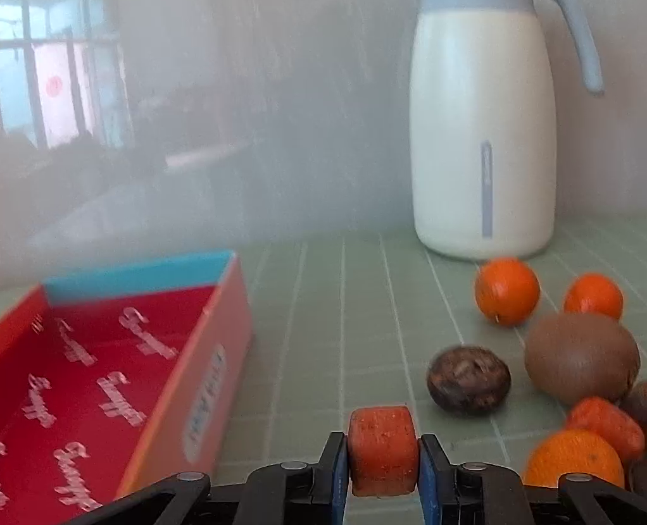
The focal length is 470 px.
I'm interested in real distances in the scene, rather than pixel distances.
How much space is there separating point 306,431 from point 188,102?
1.251 ft

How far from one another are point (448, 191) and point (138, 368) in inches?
10.52

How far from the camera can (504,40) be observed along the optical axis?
31.8 cm

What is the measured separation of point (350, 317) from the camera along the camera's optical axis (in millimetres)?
324

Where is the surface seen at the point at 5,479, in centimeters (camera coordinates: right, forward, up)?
(-18.5, 20.1, -11.1)

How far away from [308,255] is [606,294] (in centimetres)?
26.7

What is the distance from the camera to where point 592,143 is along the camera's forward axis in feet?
1.461

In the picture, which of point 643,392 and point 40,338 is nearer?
point 643,392

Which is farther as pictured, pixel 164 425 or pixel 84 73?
pixel 84 73

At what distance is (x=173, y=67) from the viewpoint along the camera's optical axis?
45.8 cm

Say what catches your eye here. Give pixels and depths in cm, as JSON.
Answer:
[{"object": "orange chunk", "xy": [384, 450], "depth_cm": 11.6}, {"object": "brown kiwi", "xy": [582, 358], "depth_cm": 18.9}, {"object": "red box", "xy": [68, 401], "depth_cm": 26.7}, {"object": "white jug", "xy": [482, 148], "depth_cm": 34.0}]

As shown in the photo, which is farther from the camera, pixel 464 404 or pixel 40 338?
pixel 40 338

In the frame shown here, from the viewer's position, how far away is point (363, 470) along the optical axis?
0.117 meters

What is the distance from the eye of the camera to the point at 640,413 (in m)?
0.164

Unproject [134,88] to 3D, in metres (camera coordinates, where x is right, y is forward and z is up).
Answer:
(-0.209, 0.467, 0.195)

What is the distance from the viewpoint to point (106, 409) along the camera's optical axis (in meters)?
0.255

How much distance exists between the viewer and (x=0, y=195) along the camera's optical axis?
51.3 centimetres
